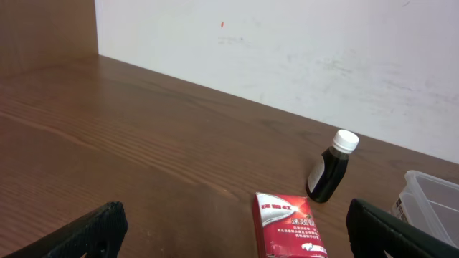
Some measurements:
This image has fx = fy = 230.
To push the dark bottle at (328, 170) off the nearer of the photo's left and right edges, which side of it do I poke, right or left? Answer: left
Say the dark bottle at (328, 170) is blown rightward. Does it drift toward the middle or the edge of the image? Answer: the edge
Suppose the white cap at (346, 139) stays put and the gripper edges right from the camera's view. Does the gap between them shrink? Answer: yes
